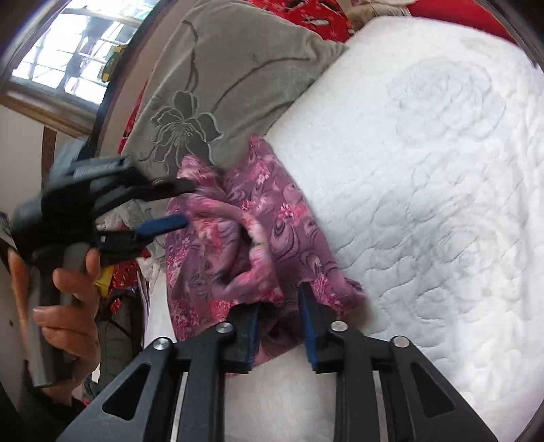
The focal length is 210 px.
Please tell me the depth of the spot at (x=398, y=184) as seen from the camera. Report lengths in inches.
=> 4.3
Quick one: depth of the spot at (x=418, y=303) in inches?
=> 3.2
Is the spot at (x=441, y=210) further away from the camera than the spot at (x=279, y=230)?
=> No
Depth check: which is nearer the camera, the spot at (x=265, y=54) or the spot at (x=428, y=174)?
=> spot at (x=428, y=174)
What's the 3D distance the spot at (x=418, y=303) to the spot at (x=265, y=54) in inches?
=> 13.9
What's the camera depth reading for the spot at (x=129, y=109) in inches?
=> 16.7
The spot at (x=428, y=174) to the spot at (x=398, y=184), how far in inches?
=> 0.8
